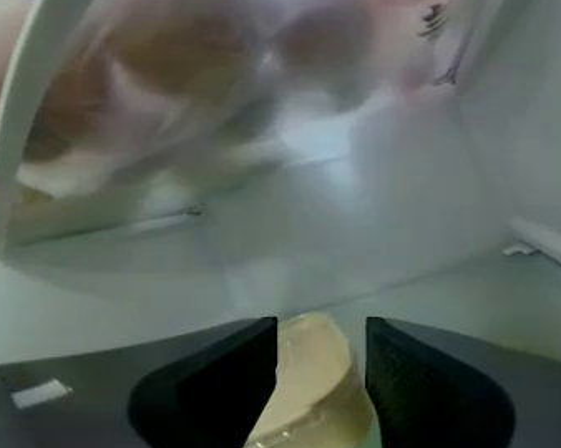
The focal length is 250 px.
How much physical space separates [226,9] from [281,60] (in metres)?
0.046

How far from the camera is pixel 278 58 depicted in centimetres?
10.6

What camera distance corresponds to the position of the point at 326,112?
0.201 m

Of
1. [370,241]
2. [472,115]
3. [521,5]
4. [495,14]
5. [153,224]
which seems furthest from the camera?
[153,224]

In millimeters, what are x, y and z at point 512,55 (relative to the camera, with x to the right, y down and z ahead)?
(134, -99, 90)

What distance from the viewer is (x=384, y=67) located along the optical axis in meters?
0.147

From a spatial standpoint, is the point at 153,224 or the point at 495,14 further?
the point at 153,224

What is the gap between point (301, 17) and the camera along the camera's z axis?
0.081 meters

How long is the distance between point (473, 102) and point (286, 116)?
0.577 feet

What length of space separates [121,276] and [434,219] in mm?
357

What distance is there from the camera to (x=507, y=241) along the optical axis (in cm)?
20.6

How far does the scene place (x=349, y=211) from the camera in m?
0.290

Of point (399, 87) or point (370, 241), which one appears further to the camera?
point (370, 241)

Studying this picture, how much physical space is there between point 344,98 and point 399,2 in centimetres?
10.3

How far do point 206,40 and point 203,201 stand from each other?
0.982 feet

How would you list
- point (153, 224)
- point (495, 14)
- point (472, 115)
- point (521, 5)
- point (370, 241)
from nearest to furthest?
point (521, 5) → point (495, 14) → point (472, 115) → point (370, 241) → point (153, 224)

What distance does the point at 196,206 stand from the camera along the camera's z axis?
0.380 m

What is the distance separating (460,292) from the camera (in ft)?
0.767

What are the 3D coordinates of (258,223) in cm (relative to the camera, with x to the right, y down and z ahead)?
(-3.2, -0.1, 35.8)

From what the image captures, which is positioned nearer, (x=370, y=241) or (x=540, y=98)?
(x=540, y=98)

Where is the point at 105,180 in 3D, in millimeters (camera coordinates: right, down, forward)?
(-118, -27, 155)

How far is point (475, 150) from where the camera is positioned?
20.6cm

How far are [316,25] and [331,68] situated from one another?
0.150 ft
